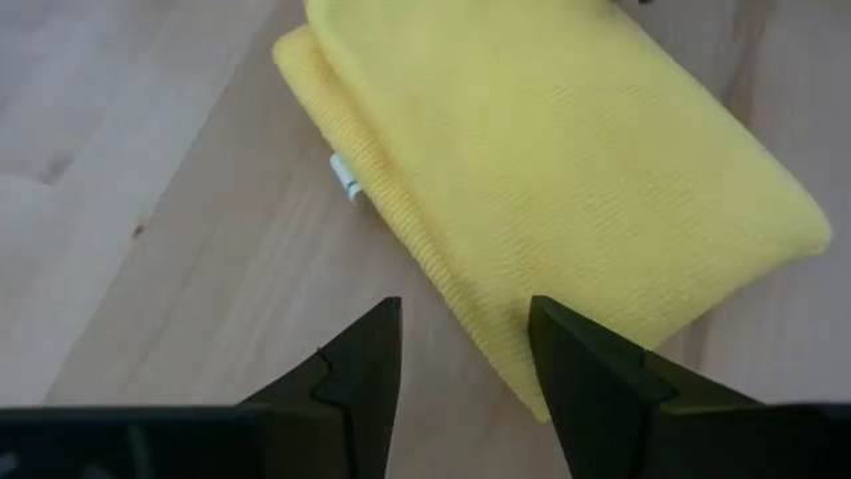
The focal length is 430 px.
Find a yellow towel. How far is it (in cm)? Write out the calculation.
Position in the image: (568, 181)
Edges: (404, 244), (662, 53)
Apparent span = sqrt((662 - 404)**2 + (244 - 53)**2) = 321 px
Real span ~ 9.9 cm
Depth = focal length * real span / apparent span = 430 * 9.9 / 321 = 13.3 cm
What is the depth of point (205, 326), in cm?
14.2
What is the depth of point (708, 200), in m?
0.115
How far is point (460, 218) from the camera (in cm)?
12.1
